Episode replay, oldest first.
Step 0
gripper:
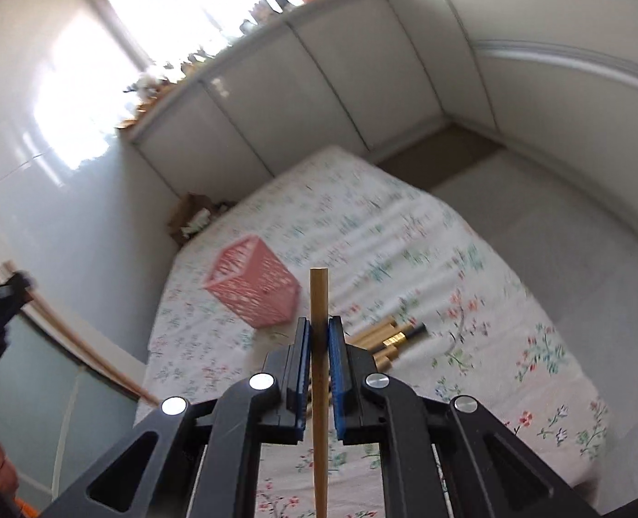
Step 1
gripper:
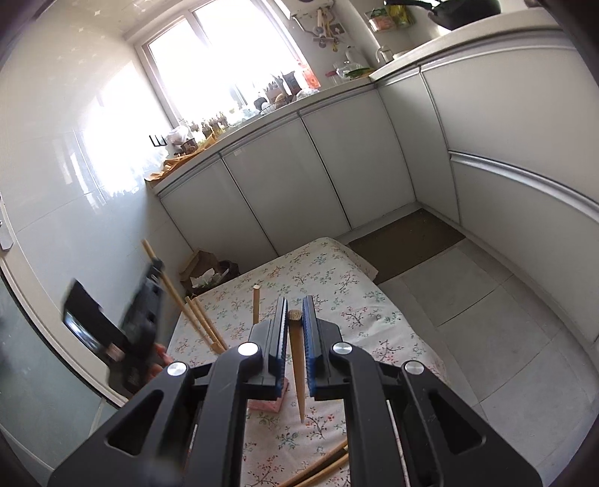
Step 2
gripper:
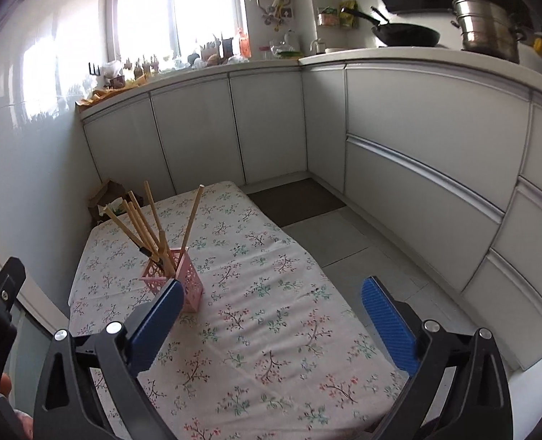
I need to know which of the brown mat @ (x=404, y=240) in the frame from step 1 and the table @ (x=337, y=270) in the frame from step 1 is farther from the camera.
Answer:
I'd go with the brown mat.
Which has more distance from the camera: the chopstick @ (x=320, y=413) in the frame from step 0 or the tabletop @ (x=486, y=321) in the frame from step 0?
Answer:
The tabletop, it's more distant.
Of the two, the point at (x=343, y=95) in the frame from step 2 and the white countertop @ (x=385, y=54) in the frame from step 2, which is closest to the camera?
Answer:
The closer one is the white countertop @ (x=385, y=54) in the frame from step 2.
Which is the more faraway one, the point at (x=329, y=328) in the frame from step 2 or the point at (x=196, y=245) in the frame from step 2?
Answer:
I think the point at (x=196, y=245) in the frame from step 2.
